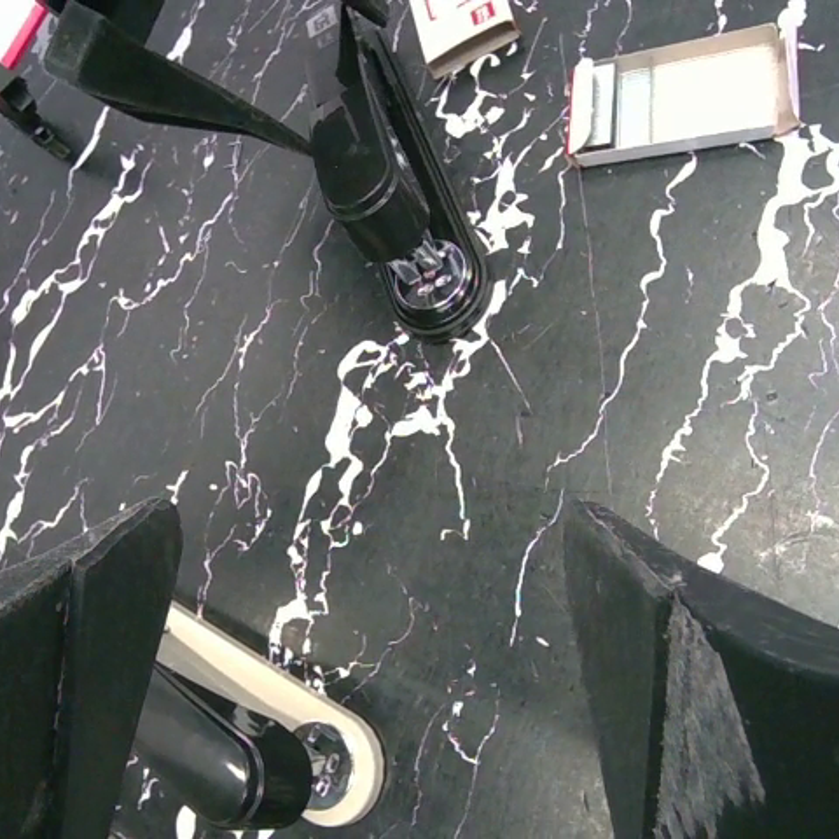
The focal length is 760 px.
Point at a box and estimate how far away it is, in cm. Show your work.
Pixel: (696, 95)
Edge pixels: (569, 116), (796, 76)
Size in pixels = sqrt((796 - 569)^2 + (116 - 76)^2) = 230 px
Physical size: about 7.5 cm
Depth = focal length * physical size / size in pixels = 760 * 7.5 / 230 = 24.8 cm
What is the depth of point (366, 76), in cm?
26.6
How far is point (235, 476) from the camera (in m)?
0.314
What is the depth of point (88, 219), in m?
0.400
